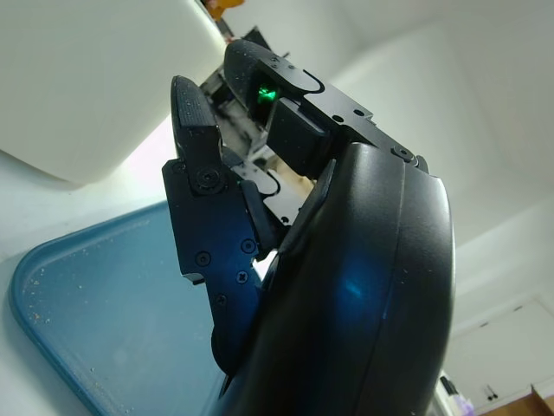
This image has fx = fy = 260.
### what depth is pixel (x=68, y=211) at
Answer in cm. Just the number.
17.2

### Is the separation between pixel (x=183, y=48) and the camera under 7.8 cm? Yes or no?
no

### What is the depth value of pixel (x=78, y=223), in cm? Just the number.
17.4

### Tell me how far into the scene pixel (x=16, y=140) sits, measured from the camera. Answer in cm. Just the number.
16.6

